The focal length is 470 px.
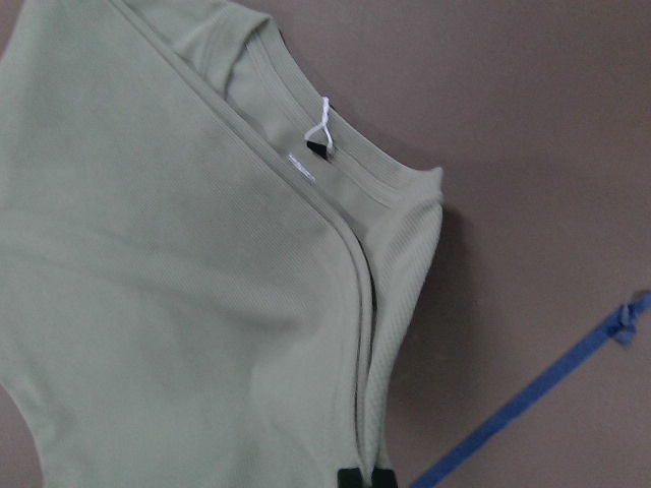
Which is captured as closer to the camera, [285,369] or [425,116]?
[425,116]

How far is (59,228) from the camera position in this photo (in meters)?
0.37

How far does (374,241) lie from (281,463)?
17.0 cm

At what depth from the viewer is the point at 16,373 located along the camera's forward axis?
392mm

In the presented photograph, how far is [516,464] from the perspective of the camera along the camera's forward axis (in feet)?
0.93

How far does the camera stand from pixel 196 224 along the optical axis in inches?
13.27

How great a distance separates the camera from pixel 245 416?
13.11 inches

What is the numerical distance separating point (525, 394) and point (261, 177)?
0.708ft

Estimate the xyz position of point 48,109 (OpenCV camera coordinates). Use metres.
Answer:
(-0.218, -0.104, 0.367)

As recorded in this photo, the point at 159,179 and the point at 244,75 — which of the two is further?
the point at 159,179

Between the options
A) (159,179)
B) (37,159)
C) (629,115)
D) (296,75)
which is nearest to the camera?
(629,115)

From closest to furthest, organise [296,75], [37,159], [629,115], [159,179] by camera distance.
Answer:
[629,115] → [296,75] → [159,179] → [37,159]

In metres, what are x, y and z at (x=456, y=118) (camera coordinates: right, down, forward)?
(0.078, -0.075, 0.283)

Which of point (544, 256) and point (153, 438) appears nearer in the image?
point (544, 256)

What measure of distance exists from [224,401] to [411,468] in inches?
5.37

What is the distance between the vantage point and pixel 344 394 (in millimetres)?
192

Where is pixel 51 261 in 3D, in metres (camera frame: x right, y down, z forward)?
(-0.220, 0.015, 0.375)

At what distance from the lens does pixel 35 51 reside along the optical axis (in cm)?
36.8

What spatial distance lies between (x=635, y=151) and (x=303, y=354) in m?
0.23

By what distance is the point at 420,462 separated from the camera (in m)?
0.30

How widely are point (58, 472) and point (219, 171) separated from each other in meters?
0.28

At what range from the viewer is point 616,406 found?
26.7cm

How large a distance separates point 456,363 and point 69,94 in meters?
0.34
